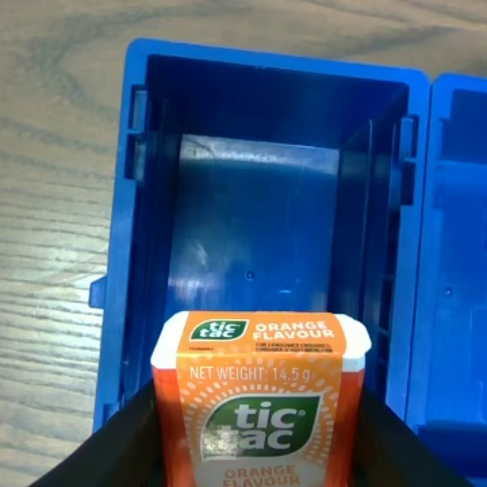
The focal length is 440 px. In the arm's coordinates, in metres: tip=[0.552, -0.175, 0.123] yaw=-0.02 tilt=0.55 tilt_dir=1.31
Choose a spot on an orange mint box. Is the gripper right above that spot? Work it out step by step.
Orange mint box: pixel (261, 392)
Spot straight below the gripper: (250, 406)
Error right in the picture ≈ 0.000 m
Error up in the picture ≈ 0.009 m
Picture right, in the arm's axes = (cos(yaw), sin(yaw)) = (cos(-0.02), sin(-0.02)) = (1.000, -0.020)
Picture up, in the arm's axes = (-sin(yaw), cos(yaw)) = (0.020, 1.000)
Move = error right × picture right + error up × picture up = 0.000 × (1.000, -0.020) + 0.009 × (0.020, 1.000) = (0.000, 0.009) m
Goal = tip + move = (0.552, -0.175) + (0.000, 0.009) = (0.552, -0.166) m
Distance to move = √(0.000² + 0.009²) = 0.009 m
Lined up (within 0.02 m)? 0.009 < 0.02, so yes
